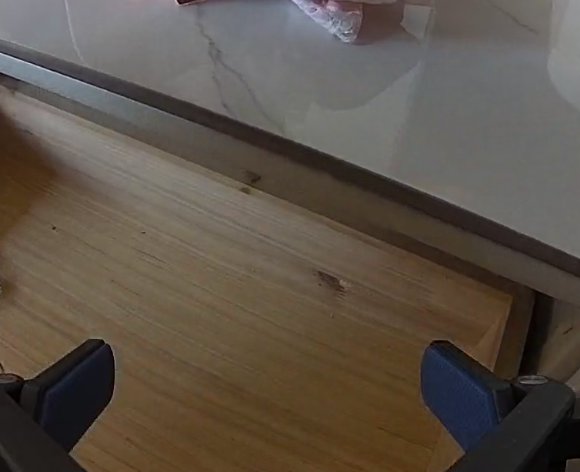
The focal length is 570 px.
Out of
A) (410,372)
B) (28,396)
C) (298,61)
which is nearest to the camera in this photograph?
(28,396)

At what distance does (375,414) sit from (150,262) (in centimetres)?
15.4

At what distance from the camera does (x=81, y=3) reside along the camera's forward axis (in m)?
0.23

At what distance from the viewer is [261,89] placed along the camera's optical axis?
0.639 ft

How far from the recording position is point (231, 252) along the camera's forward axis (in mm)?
335

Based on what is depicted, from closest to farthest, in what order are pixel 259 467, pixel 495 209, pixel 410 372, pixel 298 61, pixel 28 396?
pixel 28 396
pixel 495 209
pixel 298 61
pixel 259 467
pixel 410 372

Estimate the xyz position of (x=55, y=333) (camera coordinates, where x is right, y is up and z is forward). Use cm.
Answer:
(-12.9, -5.5, 29.7)

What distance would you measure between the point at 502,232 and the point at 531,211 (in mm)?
14

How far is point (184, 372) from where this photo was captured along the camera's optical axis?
290 mm

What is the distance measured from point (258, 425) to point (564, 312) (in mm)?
157

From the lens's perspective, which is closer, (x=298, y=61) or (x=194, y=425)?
(x=298, y=61)

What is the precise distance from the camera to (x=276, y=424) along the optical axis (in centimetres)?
27.7

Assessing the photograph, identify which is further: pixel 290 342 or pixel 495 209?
pixel 290 342

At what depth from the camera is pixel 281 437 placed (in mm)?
273

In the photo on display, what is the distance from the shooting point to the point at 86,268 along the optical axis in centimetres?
32.4

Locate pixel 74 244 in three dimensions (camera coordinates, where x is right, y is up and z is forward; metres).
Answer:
(-0.131, -0.006, 0.333)

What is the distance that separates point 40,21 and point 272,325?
194 millimetres

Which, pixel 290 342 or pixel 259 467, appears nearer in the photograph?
pixel 259 467

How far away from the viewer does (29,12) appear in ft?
0.72

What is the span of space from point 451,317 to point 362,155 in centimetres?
14.4

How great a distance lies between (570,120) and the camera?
0.659 feet

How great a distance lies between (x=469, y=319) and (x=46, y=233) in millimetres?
254

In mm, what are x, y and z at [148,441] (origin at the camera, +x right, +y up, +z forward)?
(-69, -102, 265)
